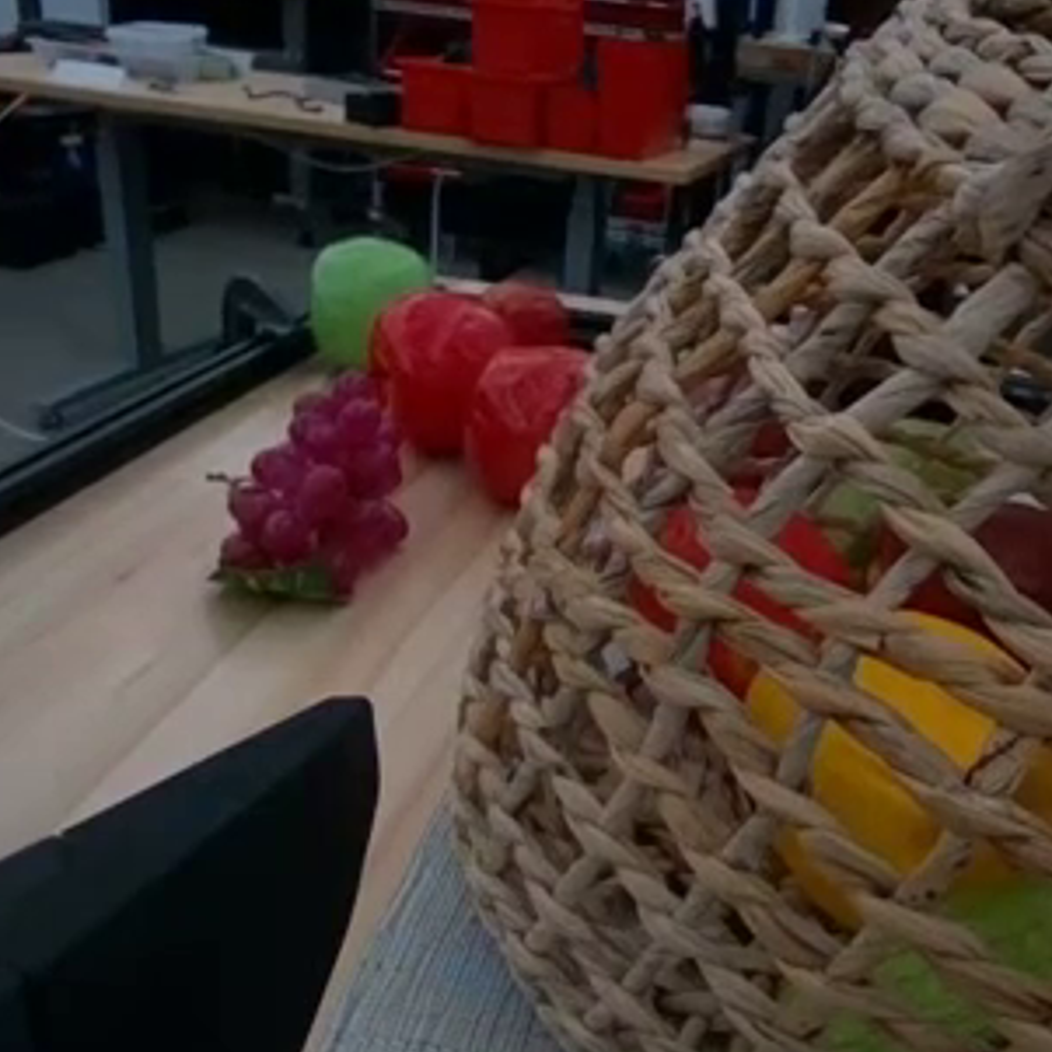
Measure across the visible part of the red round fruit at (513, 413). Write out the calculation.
Real size ≈ 7.0 cm
Endpoints: (479, 474), (551, 346)
Size in the image = √((551 − 479)² + (474 − 346)²) = 147 px
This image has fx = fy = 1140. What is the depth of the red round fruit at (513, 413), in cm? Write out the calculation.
Distance = focal length × real size / size in the image = 1140 × 7.0 / 147 = 54.3 cm
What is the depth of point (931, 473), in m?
0.16
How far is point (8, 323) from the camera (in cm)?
343.4
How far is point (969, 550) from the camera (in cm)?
14.6
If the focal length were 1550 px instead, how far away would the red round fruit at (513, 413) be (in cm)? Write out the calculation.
Distance = focal length × real size / size in the image = 1550 × 7.0 / 147 = 73.8 cm
